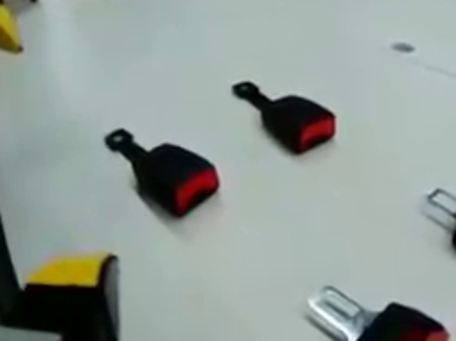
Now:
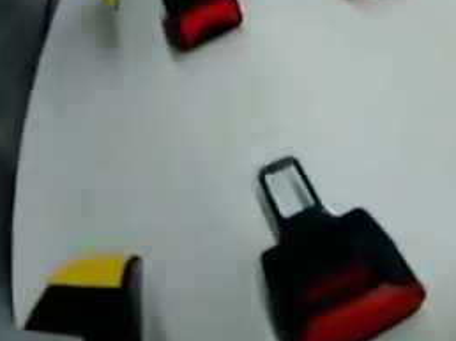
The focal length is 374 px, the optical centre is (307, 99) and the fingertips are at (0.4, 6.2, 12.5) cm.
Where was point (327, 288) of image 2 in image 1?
out of view
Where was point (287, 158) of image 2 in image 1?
[324, 287]
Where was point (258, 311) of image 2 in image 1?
out of view
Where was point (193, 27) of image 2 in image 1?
[185, 196]
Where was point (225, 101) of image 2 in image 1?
[236, 257]
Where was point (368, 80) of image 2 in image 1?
[337, 220]
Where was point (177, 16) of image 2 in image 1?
[167, 187]
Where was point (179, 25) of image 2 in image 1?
[173, 195]
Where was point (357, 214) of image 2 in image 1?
[393, 306]
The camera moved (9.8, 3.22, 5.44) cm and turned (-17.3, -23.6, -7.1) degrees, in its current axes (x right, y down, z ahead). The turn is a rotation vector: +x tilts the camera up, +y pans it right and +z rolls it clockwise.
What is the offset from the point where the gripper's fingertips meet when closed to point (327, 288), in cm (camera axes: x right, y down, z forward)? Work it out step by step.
Same point in image 1: out of view, so can't triangulate
Depth by eye ≈ 10.9 cm
Right of the camera ≈ 0.6 cm
Down from the camera ≈ 6.1 cm
Offset = (right, down, depth) − fingertips = (0.6, 6.1, 10.9) − (0.4, 6.2, 12.5) = (0.2, -0.1, -1.6) cm
Would the fingertips close on that exact spot? yes
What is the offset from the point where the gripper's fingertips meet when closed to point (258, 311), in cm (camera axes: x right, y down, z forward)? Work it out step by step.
Same point in image 1: out of view, so can't triangulate
Depth by eye ≈ 13.3 cm
Right of the camera ≈ -2.0 cm
Down from the camera ≈ 8.6 cm
Offset = (right, down, depth) − fingertips = (-2.0, 8.6, 13.3) − (0.4, 6.2, 12.5) = (-2.4, 2.4, 0.8) cm
Would the fingertips close on that exact spot? no
